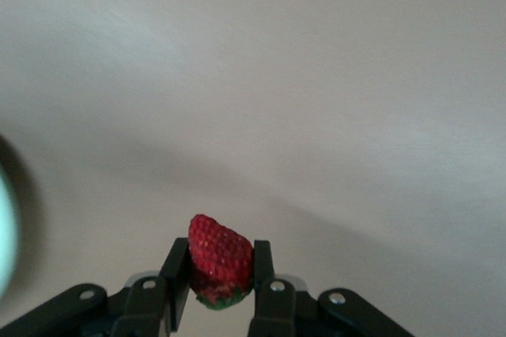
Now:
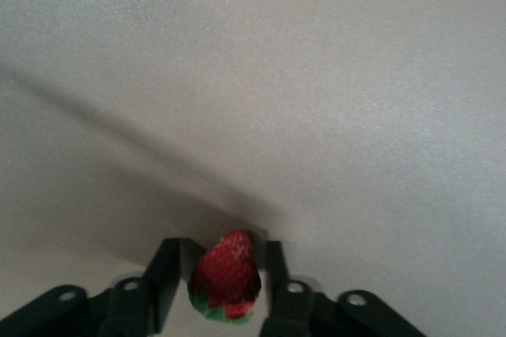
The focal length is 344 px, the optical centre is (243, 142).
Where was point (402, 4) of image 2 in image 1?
[466, 258]
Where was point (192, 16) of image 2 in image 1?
[354, 271]
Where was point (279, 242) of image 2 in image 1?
on the gripper
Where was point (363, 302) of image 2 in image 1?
on the gripper
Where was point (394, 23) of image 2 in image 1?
[463, 267]
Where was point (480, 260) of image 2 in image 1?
out of view
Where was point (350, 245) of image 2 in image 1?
out of view
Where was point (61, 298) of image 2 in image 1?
on the gripper
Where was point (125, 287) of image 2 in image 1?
on the gripper
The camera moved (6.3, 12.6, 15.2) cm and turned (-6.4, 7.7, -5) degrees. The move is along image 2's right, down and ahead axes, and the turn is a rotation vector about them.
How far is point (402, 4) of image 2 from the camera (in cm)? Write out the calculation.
In image 1: (466, 258)
Lens distortion: small
Without the rotation = (466, 258) rotated by (6.4, -7.7, 5) degrees = (392, 225)
Disparity in y = 225 - 4 = 221 px
Pixels from centre = 225 - 142 = 83 px
Depth = (focal length × move down - pixels from centre × move ahead) / disparity = (344 × 12.6 - 83 × 15.2) / 221 = (4334.4 - 1261.6) / 221 = 3072.8 / 221 = 13.9 cm
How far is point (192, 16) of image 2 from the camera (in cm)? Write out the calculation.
In image 1: (354, 271)
Lens distortion: small
Without the rotation = (354, 271) rotated by (6.4, -7.7, 5) degrees = (293, 232)
Disparity in y = 232 - 16 = 216 px
Pixels from centre = 232 - 142 = 90 px
Depth = (focal length × move down - pixels from centre × move ahead) / disparity = (344 × 12.6 - 90 × 15.2) / 216 = (4334.4 - 1368) / 216 = 2966.4 / 216 = 13.7 cm
